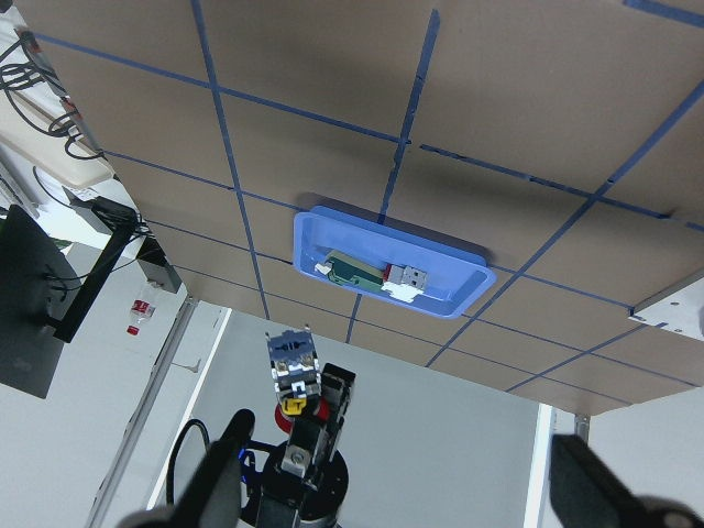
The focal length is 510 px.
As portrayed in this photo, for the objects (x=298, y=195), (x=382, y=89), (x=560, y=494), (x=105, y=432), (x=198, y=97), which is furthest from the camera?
(x=105, y=432)

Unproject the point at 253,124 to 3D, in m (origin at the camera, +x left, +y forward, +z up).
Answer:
(0.132, 0.668, 0.182)

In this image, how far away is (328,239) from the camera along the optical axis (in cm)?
90.6

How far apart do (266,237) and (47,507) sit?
2088mm

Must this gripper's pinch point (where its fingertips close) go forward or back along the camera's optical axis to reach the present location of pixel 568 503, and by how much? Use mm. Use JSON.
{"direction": "back", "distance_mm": 26}

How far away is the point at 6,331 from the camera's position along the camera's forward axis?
3.372ft

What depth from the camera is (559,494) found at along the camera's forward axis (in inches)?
5.51

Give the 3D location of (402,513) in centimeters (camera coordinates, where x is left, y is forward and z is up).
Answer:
(-21.5, 230.3, -112.2)

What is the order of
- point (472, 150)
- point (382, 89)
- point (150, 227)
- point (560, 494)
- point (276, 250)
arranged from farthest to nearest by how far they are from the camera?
point (150, 227) → point (276, 250) → point (472, 150) → point (382, 89) → point (560, 494)

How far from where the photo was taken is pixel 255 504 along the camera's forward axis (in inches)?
20.07

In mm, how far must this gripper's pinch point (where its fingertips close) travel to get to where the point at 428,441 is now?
2404

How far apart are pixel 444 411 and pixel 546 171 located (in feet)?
6.726

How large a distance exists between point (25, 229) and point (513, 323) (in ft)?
3.286

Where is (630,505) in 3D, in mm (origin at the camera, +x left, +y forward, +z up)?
(-60, 110, -52)

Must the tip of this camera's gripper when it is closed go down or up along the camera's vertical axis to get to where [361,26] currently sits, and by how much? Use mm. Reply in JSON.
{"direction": "up", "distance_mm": 282}

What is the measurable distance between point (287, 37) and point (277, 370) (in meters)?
0.332

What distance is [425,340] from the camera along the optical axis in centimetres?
125.7

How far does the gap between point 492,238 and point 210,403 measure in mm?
2080

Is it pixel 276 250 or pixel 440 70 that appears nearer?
pixel 440 70

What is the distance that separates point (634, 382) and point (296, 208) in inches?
32.86

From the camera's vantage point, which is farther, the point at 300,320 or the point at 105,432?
the point at 105,432

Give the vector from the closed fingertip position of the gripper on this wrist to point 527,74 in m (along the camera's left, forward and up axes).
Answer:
(-0.150, 0.319, 0.236)

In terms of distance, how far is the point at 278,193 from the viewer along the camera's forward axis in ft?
2.658

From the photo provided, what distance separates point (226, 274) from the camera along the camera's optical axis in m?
1.230

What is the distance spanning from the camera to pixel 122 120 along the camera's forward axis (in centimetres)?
74.5

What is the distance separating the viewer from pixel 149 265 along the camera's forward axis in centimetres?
138.4

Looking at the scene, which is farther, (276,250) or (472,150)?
(276,250)
